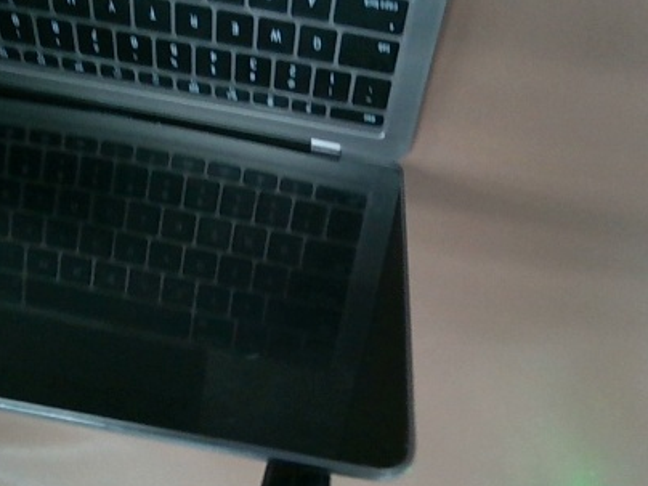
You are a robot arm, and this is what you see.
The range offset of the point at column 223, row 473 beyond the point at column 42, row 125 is 0.23 m.
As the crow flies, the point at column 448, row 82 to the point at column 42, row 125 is 0.19 m.
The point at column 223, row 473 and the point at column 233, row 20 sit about 0.39 m from each other.
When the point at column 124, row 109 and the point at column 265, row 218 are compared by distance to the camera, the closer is the point at column 265, row 218.
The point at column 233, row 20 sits 0.28 m from the camera.
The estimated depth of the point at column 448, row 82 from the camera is 0.29 m.
